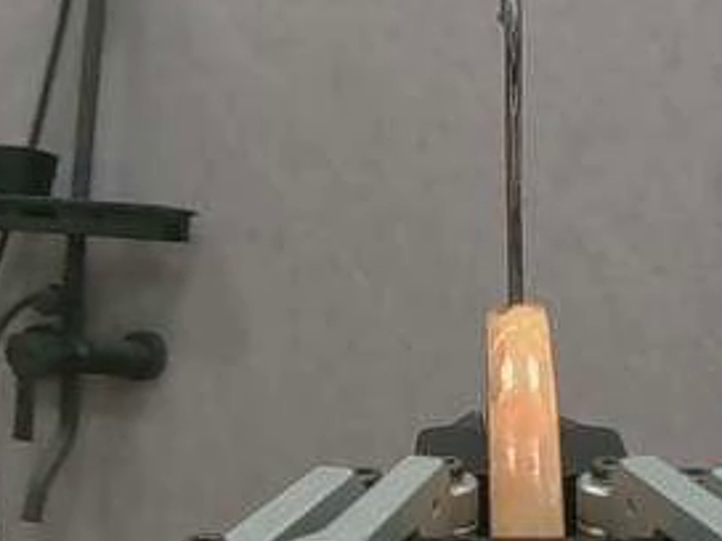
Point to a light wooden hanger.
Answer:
(526, 409)

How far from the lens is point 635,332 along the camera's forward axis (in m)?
1.121

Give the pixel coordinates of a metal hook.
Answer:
(513, 96)

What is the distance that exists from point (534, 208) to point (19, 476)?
0.721m

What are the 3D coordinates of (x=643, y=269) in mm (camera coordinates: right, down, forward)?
(311, -2, 1116)

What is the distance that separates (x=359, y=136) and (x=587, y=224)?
0.929 feet

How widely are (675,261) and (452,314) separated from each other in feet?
0.838

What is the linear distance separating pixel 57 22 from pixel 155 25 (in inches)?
4.88

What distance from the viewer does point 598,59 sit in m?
1.126

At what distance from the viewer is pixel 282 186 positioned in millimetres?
1239

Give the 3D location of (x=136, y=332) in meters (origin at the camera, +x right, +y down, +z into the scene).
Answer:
(-0.266, 0.073, 1.293)

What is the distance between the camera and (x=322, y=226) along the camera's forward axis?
1.225 meters

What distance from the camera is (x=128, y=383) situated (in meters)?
1.302

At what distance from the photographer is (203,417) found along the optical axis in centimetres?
127.4

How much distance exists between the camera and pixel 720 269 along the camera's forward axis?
1091 millimetres

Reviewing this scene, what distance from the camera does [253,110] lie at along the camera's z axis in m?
1.249
